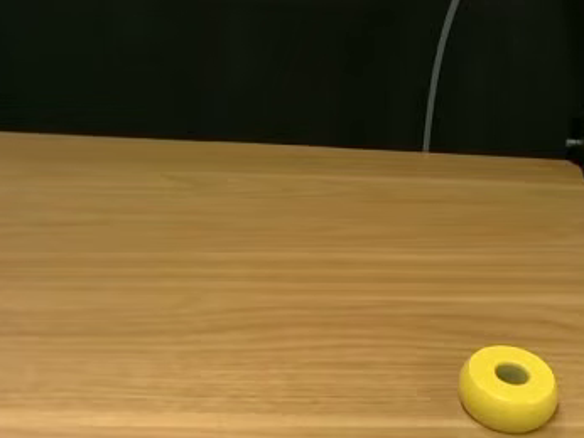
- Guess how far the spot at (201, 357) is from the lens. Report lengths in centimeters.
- approximately 34.9cm
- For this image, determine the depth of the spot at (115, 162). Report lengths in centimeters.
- approximately 57.5cm
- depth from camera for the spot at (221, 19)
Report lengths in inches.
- approximately 25.7in
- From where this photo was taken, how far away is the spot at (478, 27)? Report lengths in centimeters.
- approximately 64.6cm
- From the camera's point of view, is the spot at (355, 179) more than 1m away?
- no
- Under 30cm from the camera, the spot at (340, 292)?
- no
